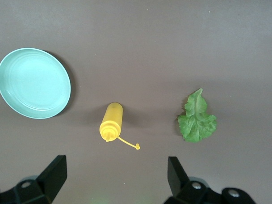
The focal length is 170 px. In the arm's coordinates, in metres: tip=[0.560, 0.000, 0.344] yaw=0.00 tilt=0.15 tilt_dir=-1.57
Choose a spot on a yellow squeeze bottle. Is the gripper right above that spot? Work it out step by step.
Yellow squeeze bottle: at (111, 121)
Spot straight below the gripper: (125, 86)
Offset right in the picture ≈ -0.028 m
Offset up in the picture ≈ -0.053 m
Picture right, in the arm's axes = (cos(yaw), sin(yaw)) = (cos(0.00), sin(0.00)) = (1.000, 0.000)
Picture up, in the arm's axes = (-sin(yaw), cos(yaw)) = (0.000, 1.000)
Move = offset right * picture right + offset up * picture up = -0.028 * (1.000, 0.000) + (-0.053) * (0.000, 1.000) = (-0.028, -0.053) m
Target = tip + move = (0.560, 0.000) + (-0.028, -0.053) = (0.532, -0.053) m
Distance to move = sqrt((-0.028)^2 + (-0.053)^2) = 0.060 m
Lined up (within 0.02 m)? 0.060 >= 0.02, so no
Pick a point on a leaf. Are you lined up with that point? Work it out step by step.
Leaf: at (197, 118)
Spot straight below the gripper: (125, 86)
Offset right in the picture ≈ 0.214 m
Offset up in the picture ≈ -0.099 m
Picture right, in the arm's axes = (cos(yaw), sin(yaw)) = (cos(0.00), sin(0.00)) = (1.000, 0.000)
Picture up, in the arm's axes = (-sin(yaw), cos(yaw)) = (0.000, 1.000)
Move = offset right * picture right + offset up * picture up = 0.214 * (1.000, 0.000) + (-0.099) * (0.000, 1.000) = (0.214, -0.099) m
Target = tip + move = (0.560, 0.000) + (0.214, -0.099) = (0.774, -0.099) m
Distance to move = sqrt(0.214^2 + (-0.099)^2) = 0.236 m
Lined up (within 0.02 m)? 0.236 >= 0.02, so no
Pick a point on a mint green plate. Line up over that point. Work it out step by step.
Mint green plate: at (34, 83)
Spot straight below the gripper: (125, 86)
Offset right in the picture ≈ -0.257 m
Offset up in the picture ≈ 0.012 m
Picture right, in the arm's axes = (cos(yaw), sin(yaw)) = (cos(0.00), sin(0.00)) = (1.000, 0.000)
Picture up, in the arm's axes = (-sin(yaw), cos(yaw)) = (0.000, 1.000)
Move = offset right * picture right + offset up * picture up = -0.257 * (1.000, 0.000) + 0.012 * (0.000, 1.000) = (-0.257, 0.012) m
Target = tip + move = (0.560, 0.000) + (-0.257, 0.012) = (0.303, 0.012) m
Distance to move = sqrt((-0.257)^2 + 0.012^2) = 0.257 m
Lined up already (within 0.02 m)? 0.257 >= 0.02, so no
